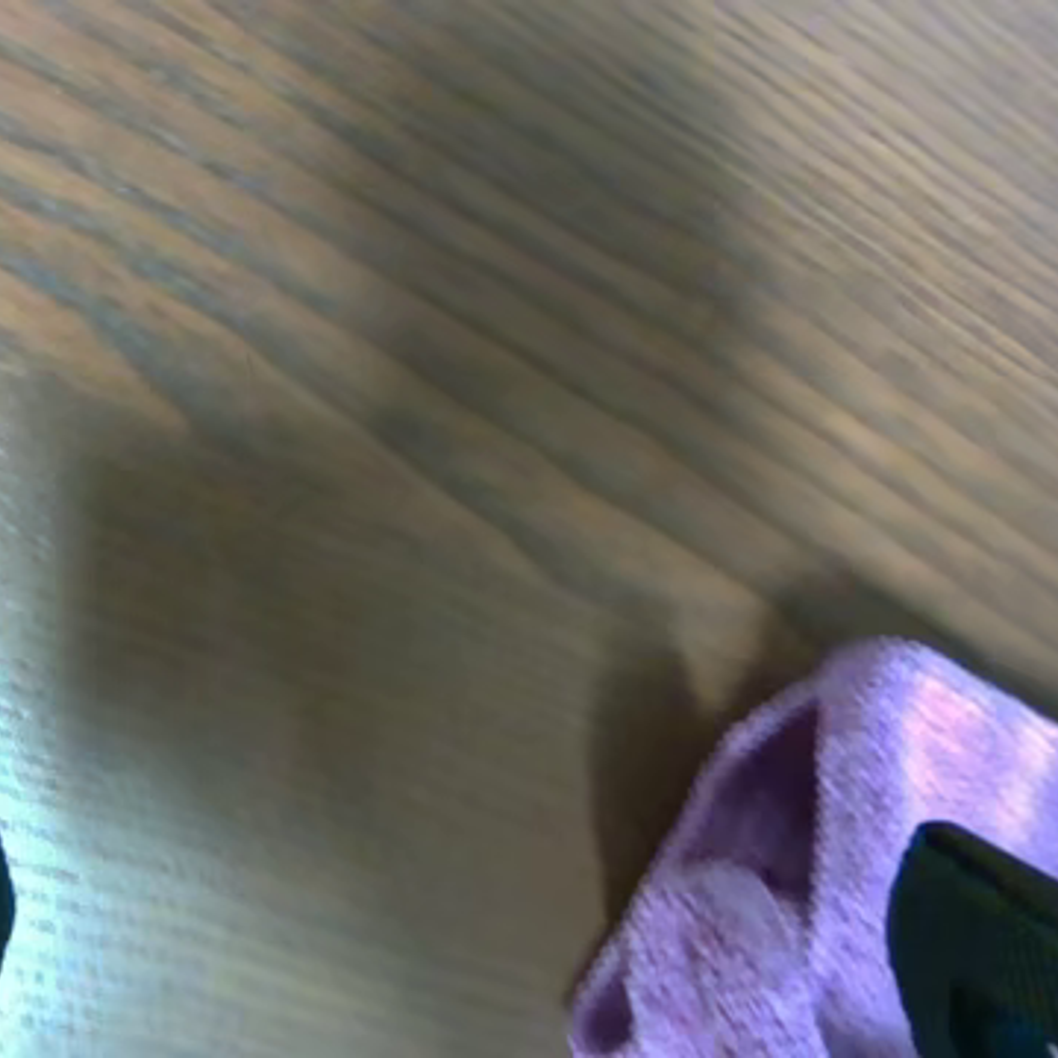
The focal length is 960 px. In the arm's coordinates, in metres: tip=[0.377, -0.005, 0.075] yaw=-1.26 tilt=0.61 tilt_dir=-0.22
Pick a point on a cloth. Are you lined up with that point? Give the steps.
Cloth: pixel (742, 965)
Going straight down, the gripper lands at: (278, 736)
Gap right in the image: about 0.073 m
Gap up in the image: about -0.036 m
Image right, in the arm's axes = (cos(yaw), sin(yaw)) = (cos(-1.26), sin(-1.26)) = (0.306, -0.952)
Image up, in the arm's axes = (-sin(yaw), cos(yaw)) = (0.952, 0.306)
Move = gap right * image right + gap up * image up = 0.073 * (0.306, -0.952) + (-0.036) * (0.952, 0.306) = (-0.012, -0.081) m
Target = tip + move = (0.377, -0.005) + (-0.012, -0.081) = (0.365, -0.086) m
Length of the move = sqrt((-0.012)^2 + (-0.081)^2) = 0.082 m
Lined up (within 0.02 m)? 0.082 >= 0.02, so no
